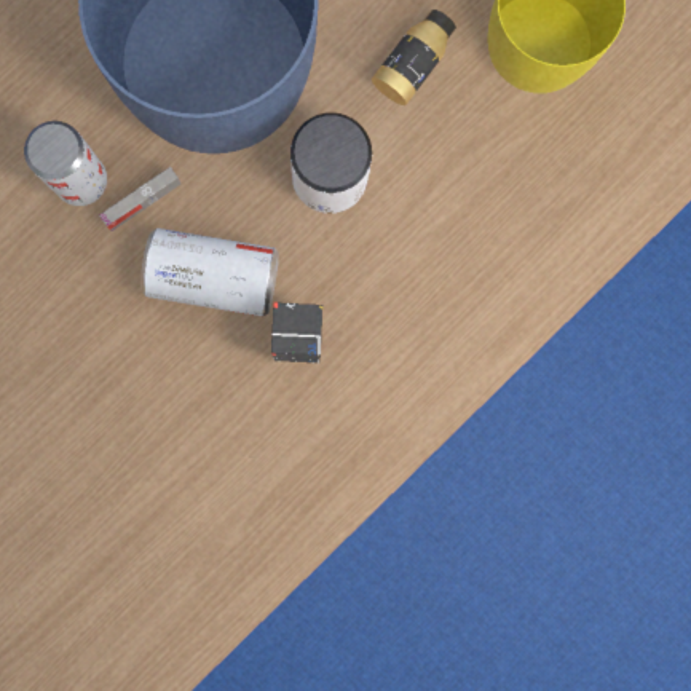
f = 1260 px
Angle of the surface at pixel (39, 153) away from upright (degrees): 89°
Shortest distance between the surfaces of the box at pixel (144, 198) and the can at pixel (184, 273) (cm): 3.0 cm
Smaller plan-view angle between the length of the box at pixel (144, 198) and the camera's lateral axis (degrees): 35°
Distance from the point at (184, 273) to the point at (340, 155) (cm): 18.1 cm
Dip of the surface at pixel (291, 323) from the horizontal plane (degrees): 0°
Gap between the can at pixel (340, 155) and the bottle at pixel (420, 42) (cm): 6.1 cm
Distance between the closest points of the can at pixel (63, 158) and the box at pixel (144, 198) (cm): 2.0 cm
